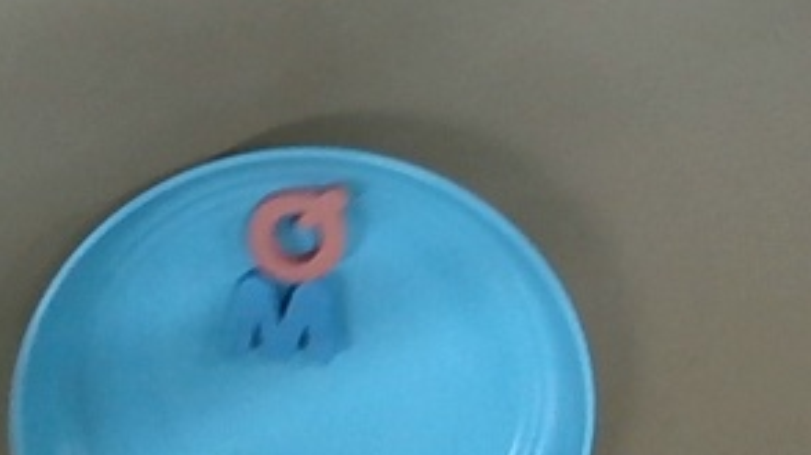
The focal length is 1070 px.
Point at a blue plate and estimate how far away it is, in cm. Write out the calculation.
Position in the image: (442, 426)
Edge pixels: (12, 415), (591, 415)
Span in pixels = 591 - 12 = 579 px
Actual span: about 19.6 cm
Depth = focal length * actual span / span in pixels = 1070 * 19.6 / 579 = 36.2 cm
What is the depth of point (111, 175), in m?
0.365
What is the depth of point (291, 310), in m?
0.367
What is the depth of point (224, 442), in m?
0.385
